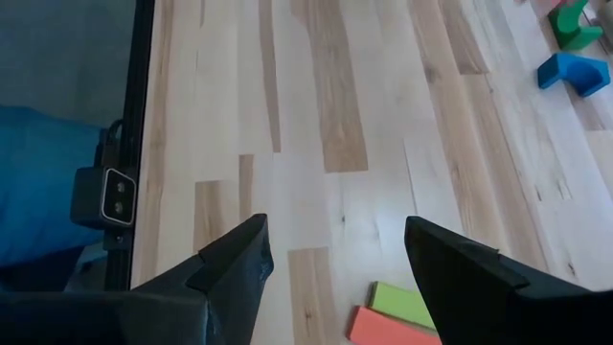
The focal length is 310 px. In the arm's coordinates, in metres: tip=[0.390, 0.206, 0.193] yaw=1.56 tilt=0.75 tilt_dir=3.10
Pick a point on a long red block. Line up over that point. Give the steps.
Long red block: at (375, 330)
Where the gripper would land: (316, 272)
Offset right in the picture ~ 0.050 m
Offset up in the picture ~ -0.046 m
Picture right, in the arm's axes = (cos(yaw), sin(yaw)) = (cos(1.56), sin(1.56)) = (0.011, 1.000)
Picture up, in the arm's axes = (-sin(yaw), cos(yaw)) = (-1.000, 0.011)
Move = offset right * picture right + offset up * picture up = 0.050 * (0.011, 1.000) + (-0.046) * (-1.000, 0.011) = (0.047, 0.049) m
New position = tip + move = (0.390, 0.206) + (0.047, 0.049) = (0.437, 0.255) m
Distance to move = sqrt(0.047**2 + 0.049**2) = 0.068 m
Lined up before moving (within 0.02 m)? 0.068 >= 0.02, so no
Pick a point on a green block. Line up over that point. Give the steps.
Green block: at (397, 302)
Where the gripper would land: (316, 272)
Offset right in the picture ~ 0.070 m
Offset up in the picture ~ -0.025 m
Picture right, in the arm's axes = (cos(yaw), sin(yaw)) = (cos(1.56), sin(1.56)) = (0.011, 1.000)
Picture up, in the arm's axes = (-sin(yaw), cos(yaw)) = (-1.000, 0.011)
Move = offset right * picture right + offset up * picture up = 0.070 * (0.011, 1.000) + (-0.025) * (-1.000, 0.011) = (0.026, 0.070) m
New position = tip + move = (0.390, 0.206) + (0.026, 0.070) = (0.416, 0.276) m
Distance to move = sqrt(0.026**2 + 0.070**2) = 0.075 m
Lined up before moving (within 0.02 m)? 0.075 >= 0.02, so no
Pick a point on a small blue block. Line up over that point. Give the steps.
Small blue block: at (584, 71)
Where the gripper would land: (316, 272)
Offset right in the picture ~ 0.315 m
Offset up in the picture ~ 0.226 m
Picture right, in the arm's axes = (cos(yaw), sin(yaw)) = (cos(1.56), sin(1.56)) = (0.011, 1.000)
Picture up, in the arm's axes = (-sin(yaw), cos(yaw)) = (-1.000, 0.011)
Move = offset right * picture right + offset up * picture up = 0.315 * (0.011, 1.000) + 0.226 * (-1.000, 0.011) = (-0.223, 0.317) m
New position = tip + move = (0.390, 0.206) + (-0.223, 0.317) = (0.167, 0.523) m
Distance to move = sqrt((-0.223)**2 + 0.317**2) = 0.388 m
Lined up before moving (within 0.02 m)? 0.388 >= 0.02, so no
